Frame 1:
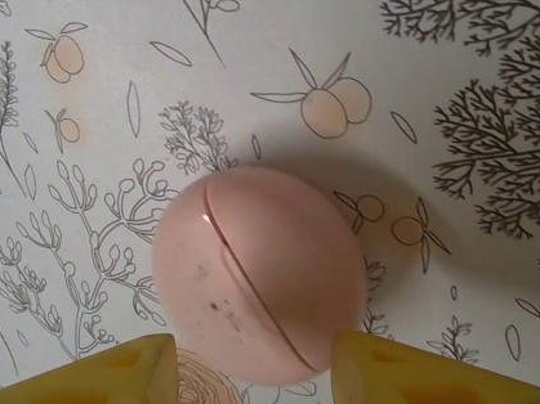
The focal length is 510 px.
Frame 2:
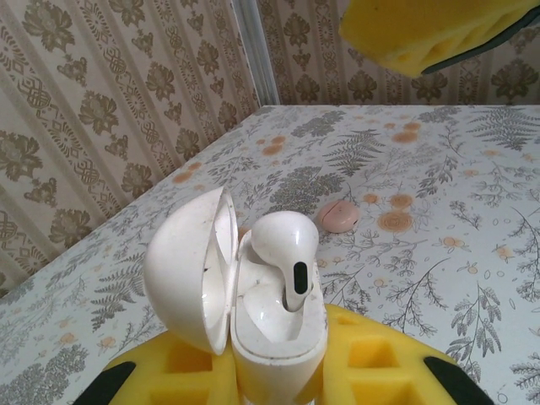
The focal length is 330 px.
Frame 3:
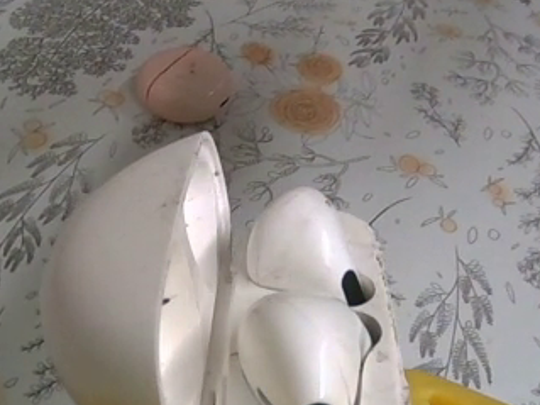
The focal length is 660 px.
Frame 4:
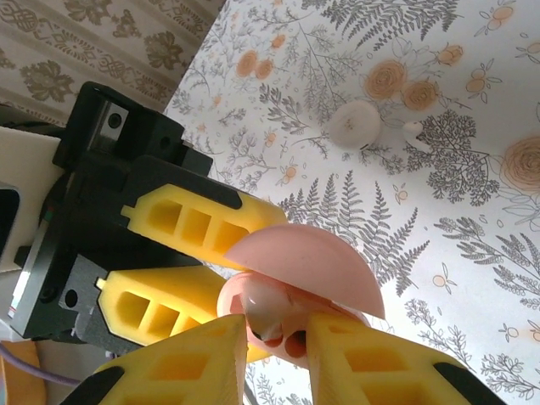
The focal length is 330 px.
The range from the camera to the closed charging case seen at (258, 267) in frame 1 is ten centimetres.
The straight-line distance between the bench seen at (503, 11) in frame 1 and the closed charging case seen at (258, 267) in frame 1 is six centimetres.
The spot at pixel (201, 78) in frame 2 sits seventy-one centimetres from the camera.
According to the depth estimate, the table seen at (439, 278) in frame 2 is thirty-two centimetres from the camera.
